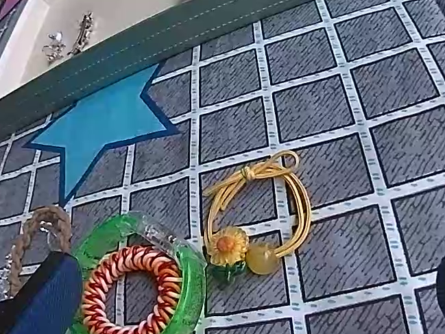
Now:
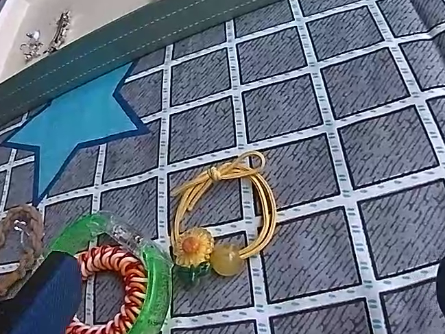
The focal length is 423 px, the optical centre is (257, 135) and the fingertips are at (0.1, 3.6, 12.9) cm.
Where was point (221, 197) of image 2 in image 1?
[255, 196]
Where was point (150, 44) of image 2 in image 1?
[177, 46]
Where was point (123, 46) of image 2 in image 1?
[149, 47]
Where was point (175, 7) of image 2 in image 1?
[202, 8]
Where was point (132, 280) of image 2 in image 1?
[166, 280]
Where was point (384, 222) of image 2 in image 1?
[417, 220]
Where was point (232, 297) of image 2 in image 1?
[268, 296]
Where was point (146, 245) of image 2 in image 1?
[180, 244]
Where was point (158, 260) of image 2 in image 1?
[192, 260]
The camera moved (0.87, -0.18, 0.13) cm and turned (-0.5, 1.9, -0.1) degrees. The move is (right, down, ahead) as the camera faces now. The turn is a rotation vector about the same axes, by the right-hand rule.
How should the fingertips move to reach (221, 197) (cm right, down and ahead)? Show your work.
Match in image 1: (255, 196)
Lens distortion: small
With the camera's turn undone = (255, 196) rotated by (0.5, -1.9, 0.1) degrees = (241, 192)
Parallax in x = 241 - 221 = 20 px
Pixels from centre = 241 - 257 = -16 px
Depth = (focal length * move right - pixels from centre * move ahead) / parallax = (423 * 0.87 - (-16) * 0.13) / 20 = (368.01 - (-2.08)) / 20 = 370.09 / 20 = 18.5 cm
Right of the camera = (x - centre x) * depth / focal length = (221 - 257) * 18.5 / 423 = -1.6 cm
Down from the camera = (y - centre y) * depth / focal length = (197 - 135) * 18.5 / 423 = 2.7 cm
Offset = (right, down, depth) - fingertips = (-1.6, 2.7, 18.5) - (0.1, 3.6, 12.9) = (-1.7, -0.9, 5.6) cm
Would the fingertips close on that exact spot? no
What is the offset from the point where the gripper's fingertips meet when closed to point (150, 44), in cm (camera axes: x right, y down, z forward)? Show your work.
Match in image 1: (177, 46)
Lens distortion: too large to triangulate
Estimated depth ~ 26.8 cm
Right of the camera ~ -7.0 cm
Down from the camera ~ -6.0 cm
Offset = (right, down, depth) - fingertips = (-7.0, -6.0, 26.8) - (0.1, 3.6, 12.9) = (-7.1, -9.6, 13.9) cm
Would the fingertips close on that exact spot? no
